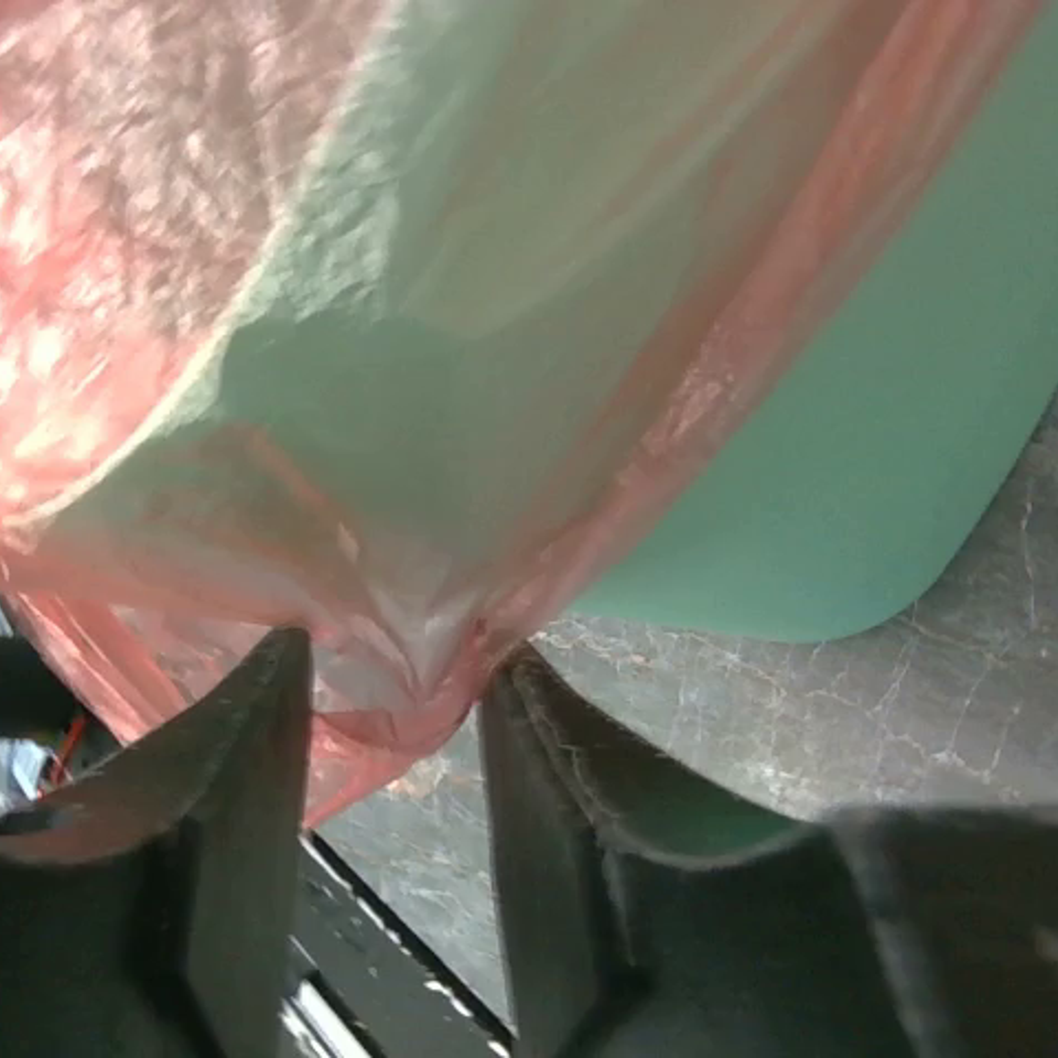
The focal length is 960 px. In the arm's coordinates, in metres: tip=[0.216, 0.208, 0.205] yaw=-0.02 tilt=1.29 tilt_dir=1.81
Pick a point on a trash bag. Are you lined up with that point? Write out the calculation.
Trash bag: pixel (294, 298)
Spot straight below the gripper: (827, 729)
Gap right in the picture ≈ 0.039 m (measured in the arm's xy plane; from this camera angle, the point appears left of the landing spot)
Gap up in the picture ≈ 0.020 m
Picture right, in the arm's axes = (cos(yaw), sin(yaw)) = (cos(-0.02), sin(-0.02)) = (1.000, -0.020)
Picture up, in the arm's axes = (-sin(yaw), cos(yaw)) = (0.020, 1.000)
Move = gap right × picture right + gap up × picture up = 0.039 × (1.000, -0.020) + 0.020 × (0.020, 1.000) = (0.039, 0.019) m
New position = tip + move = (0.216, 0.208) + (0.039, 0.019) = (0.255, 0.227) m
Distance to move = √(0.039² + 0.019²) = 0.043 m
Lined up (within 0.02 m)? 0.043 ≥ 0.02, so no
